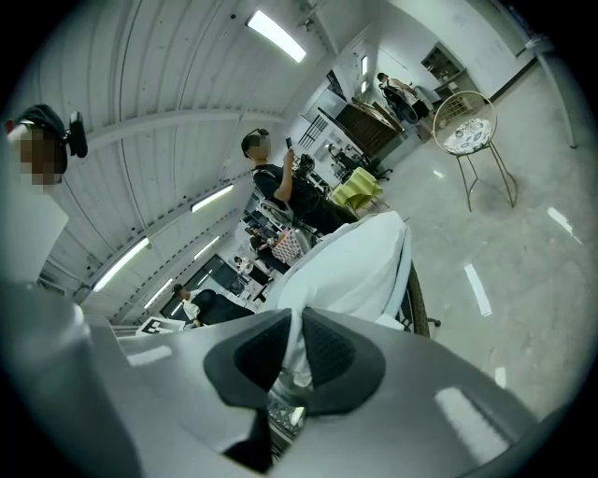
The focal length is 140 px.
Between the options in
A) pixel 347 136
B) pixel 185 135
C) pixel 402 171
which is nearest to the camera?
pixel 185 135

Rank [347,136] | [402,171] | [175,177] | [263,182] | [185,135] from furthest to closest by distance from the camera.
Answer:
[347,136] > [402,171] > [175,177] > [185,135] > [263,182]

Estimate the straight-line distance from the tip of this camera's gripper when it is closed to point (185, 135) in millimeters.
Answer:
2602

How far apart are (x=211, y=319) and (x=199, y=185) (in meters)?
2.73

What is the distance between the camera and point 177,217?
233.3cm

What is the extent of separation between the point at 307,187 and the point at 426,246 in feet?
3.69

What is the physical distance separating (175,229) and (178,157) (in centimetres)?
187.6

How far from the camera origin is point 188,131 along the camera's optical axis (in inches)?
55.68

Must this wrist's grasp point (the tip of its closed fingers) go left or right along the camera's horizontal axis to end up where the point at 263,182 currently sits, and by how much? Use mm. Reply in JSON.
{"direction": "left", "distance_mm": 271}

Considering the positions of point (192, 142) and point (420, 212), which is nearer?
point (420, 212)

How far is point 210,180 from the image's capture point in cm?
278.6

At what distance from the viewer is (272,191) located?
1.08 meters

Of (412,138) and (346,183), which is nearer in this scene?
(346,183)

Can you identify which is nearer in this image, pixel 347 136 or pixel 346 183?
pixel 346 183

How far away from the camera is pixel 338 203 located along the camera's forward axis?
2013 mm

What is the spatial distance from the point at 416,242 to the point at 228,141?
11.097ft

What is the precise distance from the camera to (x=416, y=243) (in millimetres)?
1052

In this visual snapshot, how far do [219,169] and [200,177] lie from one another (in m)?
0.51

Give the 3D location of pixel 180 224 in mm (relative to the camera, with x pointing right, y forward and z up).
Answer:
(-2842, 2843, 355)

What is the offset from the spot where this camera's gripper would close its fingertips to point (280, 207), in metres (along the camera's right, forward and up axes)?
(-0.138, 1.064, 0.319)

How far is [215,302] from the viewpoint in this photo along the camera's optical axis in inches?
52.06

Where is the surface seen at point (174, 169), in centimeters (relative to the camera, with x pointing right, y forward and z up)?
(-198.5, 169.5, 112.2)

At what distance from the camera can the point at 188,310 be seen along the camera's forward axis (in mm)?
1650

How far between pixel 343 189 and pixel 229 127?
2316 mm

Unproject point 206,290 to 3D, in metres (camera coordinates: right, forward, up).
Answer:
(-1.023, 1.360, -0.577)

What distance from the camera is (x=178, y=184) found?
6.604 feet

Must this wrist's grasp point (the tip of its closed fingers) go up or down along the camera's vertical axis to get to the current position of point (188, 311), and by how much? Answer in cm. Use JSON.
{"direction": "down", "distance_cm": 102.4}
